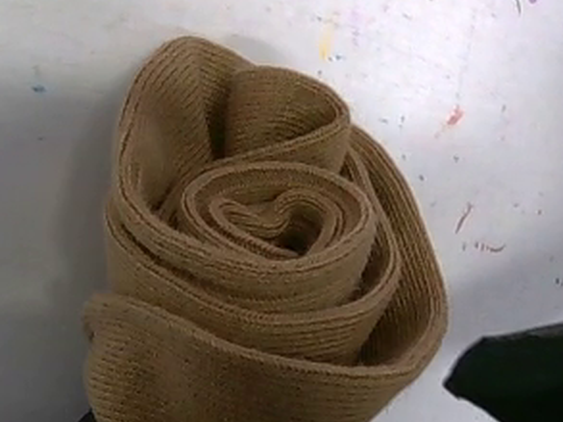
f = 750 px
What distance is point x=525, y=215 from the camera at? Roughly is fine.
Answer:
Approx. 22 cm
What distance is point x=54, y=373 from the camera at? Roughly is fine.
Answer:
Approx. 14 cm
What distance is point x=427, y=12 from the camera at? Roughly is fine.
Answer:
Approx. 19 cm
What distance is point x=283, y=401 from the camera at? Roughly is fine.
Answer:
Approx. 10 cm
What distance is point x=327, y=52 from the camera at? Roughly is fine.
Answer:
Approx. 17 cm
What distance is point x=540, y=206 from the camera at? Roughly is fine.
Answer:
Approx. 23 cm
